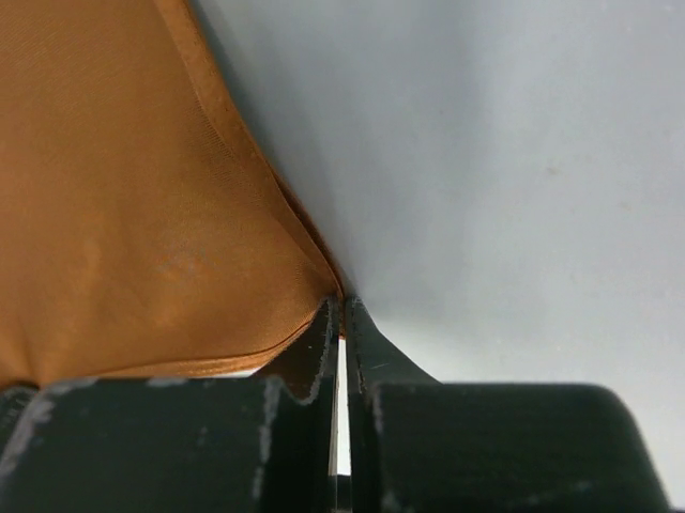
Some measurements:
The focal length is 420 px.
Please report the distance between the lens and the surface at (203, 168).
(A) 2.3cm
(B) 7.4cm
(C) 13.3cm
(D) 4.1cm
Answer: (C) 13.3cm
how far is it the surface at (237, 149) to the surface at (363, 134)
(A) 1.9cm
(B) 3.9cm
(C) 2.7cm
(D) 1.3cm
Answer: (B) 3.9cm
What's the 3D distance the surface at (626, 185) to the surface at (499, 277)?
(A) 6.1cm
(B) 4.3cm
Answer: (B) 4.3cm
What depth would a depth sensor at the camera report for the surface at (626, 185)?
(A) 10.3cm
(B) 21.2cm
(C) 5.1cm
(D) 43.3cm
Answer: (A) 10.3cm
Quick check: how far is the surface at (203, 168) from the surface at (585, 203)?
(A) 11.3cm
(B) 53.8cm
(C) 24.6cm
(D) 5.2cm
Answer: (A) 11.3cm
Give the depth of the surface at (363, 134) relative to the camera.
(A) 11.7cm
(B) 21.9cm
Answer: (A) 11.7cm
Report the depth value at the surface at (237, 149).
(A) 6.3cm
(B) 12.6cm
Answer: (B) 12.6cm
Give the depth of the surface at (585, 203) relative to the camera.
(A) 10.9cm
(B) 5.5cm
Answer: (A) 10.9cm
